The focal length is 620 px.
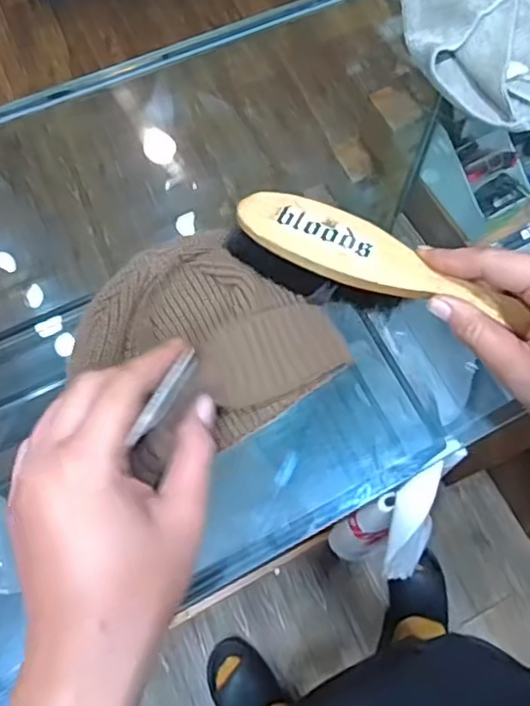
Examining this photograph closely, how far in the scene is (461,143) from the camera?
0.84 meters

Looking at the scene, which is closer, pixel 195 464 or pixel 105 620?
pixel 105 620

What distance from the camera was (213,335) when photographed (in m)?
0.43

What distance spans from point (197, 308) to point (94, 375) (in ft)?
0.36

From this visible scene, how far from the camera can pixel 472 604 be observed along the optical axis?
153.9cm

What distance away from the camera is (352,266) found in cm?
39.4

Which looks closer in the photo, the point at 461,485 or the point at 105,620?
the point at 105,620

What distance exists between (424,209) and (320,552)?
3.031 ft

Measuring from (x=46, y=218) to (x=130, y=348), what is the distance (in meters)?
1.65

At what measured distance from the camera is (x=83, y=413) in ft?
1.04

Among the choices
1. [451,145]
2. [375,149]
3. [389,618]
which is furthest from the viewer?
[389,618]

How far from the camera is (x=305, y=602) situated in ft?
5.03

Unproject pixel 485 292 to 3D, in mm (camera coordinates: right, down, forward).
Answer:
(142, -40, 389)

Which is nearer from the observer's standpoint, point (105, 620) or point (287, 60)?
point (105, 620)

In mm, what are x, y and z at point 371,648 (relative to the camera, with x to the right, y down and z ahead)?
(246, 661, 1492)

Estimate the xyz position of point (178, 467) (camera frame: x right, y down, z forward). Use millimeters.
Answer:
(-46, 60, 344)

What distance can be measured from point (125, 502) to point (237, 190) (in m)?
1.65

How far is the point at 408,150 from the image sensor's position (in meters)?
0.89

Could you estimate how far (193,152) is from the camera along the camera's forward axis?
2.15m

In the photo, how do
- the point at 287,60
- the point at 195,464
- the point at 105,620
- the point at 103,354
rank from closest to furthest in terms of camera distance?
1. the point at 105,620
2. the point at 195,464
3. the point at 103,354
4. the point at 287,60

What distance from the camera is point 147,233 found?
1856 millimetres

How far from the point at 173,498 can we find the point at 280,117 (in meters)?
1.84

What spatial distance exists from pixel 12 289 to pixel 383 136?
1.30m
